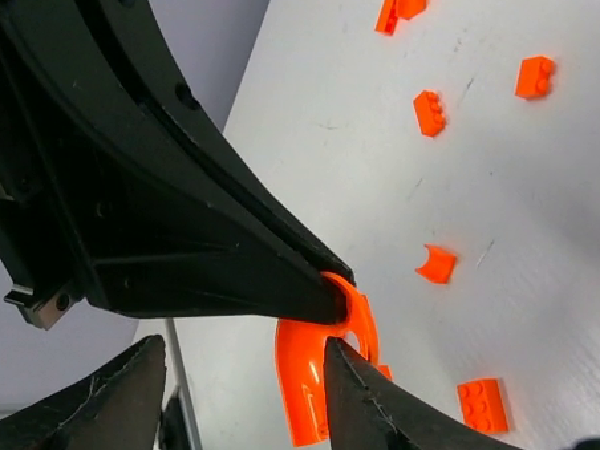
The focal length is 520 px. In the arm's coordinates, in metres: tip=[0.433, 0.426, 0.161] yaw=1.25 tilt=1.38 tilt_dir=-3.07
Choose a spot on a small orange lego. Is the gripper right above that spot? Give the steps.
Small orange lego: pixel (479, 397)
Spot straight below the gripper: (562, 369)
Error right in the image: about -0.037 m
Error up in the image: about -0.010 m
Image right, in the arm's axes = (cos(yaw), sin(yaw)) = (cos(1.25), sin(1.25)) = (0.315, 0.949)
Image up, in the arm's axes = (-sin(yaw), cos(yaw)) = (-0.949, 0.315)
Move = error right * image right + error up * image up = -0.037 * (0.315, 0.949) + (-0.010) * (-0.949, 0.315) = (-0.002, -0.038) m
Target = tip + move = (0.433, 0.426) + (-0.002, -0.038) = (0.431, 0.388) m
Distance to move = sqrt((-0.002)^2 + (-0.038)^2) = 0.038 m
Lined up (within 0.02 m)? 0.038 >= 0.02, so no
